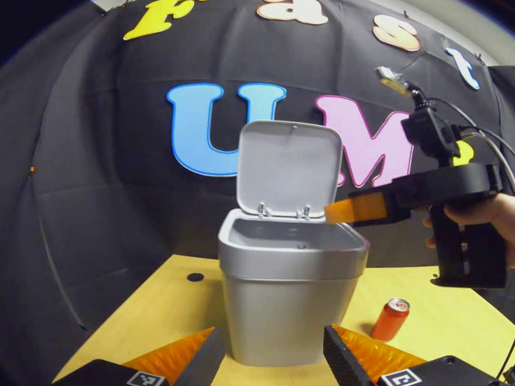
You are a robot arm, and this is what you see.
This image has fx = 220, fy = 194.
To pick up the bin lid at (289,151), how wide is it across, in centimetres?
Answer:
19.2
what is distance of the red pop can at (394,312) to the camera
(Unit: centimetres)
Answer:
38.5
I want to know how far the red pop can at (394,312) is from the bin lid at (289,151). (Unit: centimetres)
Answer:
42.4
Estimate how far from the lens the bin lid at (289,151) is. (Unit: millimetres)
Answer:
388
